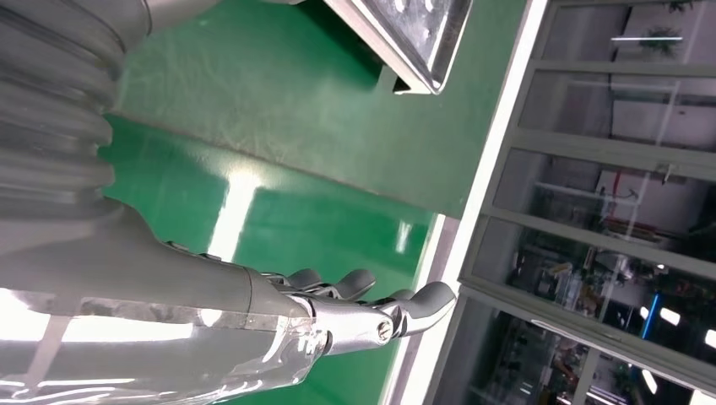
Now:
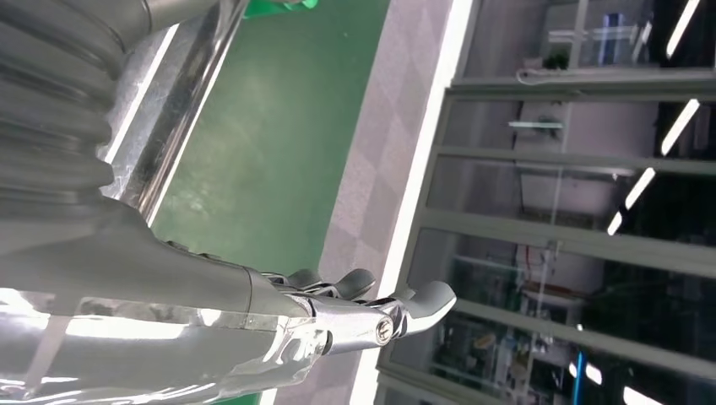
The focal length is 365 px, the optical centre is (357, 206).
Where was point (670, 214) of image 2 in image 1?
out of view
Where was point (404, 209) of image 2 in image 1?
[496, 127]
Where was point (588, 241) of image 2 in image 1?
[708, 165]
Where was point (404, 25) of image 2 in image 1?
out of view
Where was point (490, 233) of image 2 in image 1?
[586, 153]
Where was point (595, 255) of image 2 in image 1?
[712, 180]
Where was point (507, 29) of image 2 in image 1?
out of view
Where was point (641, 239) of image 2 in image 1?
out of view
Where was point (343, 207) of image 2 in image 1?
hidden
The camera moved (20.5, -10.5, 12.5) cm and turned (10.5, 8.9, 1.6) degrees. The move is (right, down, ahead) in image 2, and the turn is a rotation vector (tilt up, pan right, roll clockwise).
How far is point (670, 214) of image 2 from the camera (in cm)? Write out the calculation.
Same point in image 1: out of view, so can't triangulate
Depth ≈ 213.5 cm
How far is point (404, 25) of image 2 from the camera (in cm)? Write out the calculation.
Same point in image 1: out of view, so can't triangulate
Depth ≈ 219.8 cm
